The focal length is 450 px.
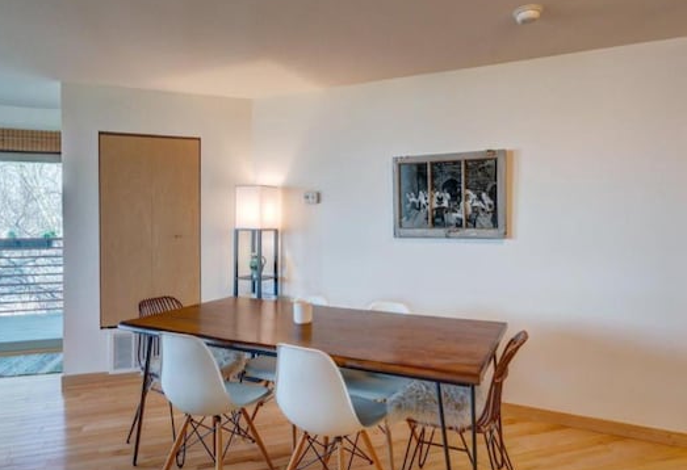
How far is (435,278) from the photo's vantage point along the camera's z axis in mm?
3367

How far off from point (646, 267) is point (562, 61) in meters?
1.41

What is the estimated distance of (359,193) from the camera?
12.0 feet

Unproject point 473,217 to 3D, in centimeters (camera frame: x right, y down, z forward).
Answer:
(93, -13, 318)

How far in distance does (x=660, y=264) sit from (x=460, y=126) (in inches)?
60.8

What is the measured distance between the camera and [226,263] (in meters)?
4.14

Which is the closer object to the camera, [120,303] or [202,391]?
[202,391]

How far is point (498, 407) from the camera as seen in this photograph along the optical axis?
2022 mm

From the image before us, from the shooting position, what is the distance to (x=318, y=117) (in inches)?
150

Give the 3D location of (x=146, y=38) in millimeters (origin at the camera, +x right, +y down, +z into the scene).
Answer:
(-1173, -1171, 2669)

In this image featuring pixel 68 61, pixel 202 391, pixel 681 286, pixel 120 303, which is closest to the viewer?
pixel 202 391

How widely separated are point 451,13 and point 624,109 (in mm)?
1318

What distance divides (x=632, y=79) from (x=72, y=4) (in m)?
3.17

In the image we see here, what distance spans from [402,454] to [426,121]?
7.50 ft

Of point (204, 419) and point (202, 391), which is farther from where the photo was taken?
point (204, 419)

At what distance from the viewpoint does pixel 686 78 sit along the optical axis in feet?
8.47

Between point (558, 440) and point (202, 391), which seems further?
point (558, 440)

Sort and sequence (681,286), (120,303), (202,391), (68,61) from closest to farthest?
(202,391) → (681,286) → (68,61) → (120,303)

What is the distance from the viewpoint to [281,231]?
4049mm

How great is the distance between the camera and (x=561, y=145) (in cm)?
291

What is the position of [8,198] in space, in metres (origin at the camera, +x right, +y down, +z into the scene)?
(-3.44, -0.37, 4.65)

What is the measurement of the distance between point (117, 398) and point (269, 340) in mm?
2079

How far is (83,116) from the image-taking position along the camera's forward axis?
12.2 ft
